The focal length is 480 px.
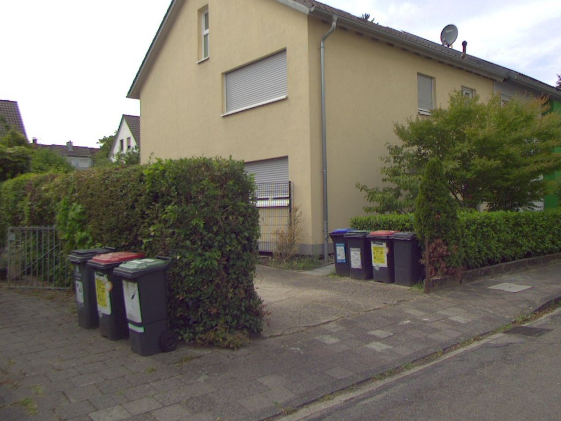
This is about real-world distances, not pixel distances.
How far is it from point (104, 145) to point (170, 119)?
4074 centimetres

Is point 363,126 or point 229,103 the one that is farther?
point 229,103

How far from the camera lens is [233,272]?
9.91m

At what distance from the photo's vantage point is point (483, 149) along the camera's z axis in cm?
1100

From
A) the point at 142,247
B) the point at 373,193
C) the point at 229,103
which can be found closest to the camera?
the point at 142,247

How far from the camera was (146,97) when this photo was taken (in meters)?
18.1

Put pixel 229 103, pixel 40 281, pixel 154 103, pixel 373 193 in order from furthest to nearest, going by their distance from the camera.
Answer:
pixel 154 103, pixel 229 103, pixel 373 193, pixel 40 281

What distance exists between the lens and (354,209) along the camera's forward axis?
1245cm

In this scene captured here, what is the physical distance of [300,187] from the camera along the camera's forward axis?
38.6 feet

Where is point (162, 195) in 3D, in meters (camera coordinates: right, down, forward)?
(-1.32, -0.17, 5.38)

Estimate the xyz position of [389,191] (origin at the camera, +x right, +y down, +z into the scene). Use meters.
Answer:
(2.58, -0.45, 11.42)

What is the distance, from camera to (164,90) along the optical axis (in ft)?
55.9

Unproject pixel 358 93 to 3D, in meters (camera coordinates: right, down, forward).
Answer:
(2.06, -2.98, 12.57)

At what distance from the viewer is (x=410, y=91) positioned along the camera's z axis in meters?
14.1

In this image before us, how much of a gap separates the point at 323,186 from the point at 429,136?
2.94m

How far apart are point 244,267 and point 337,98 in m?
4.73

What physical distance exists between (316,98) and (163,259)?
7507 mm

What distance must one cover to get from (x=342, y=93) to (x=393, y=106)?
2144 millimetres

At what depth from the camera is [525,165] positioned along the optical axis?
34.1ft

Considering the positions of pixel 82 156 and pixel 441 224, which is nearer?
pixel 441 224

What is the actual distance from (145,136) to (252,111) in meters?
6.69

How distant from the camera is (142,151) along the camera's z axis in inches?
727

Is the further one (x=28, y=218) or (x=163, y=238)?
(x=28, y=218)
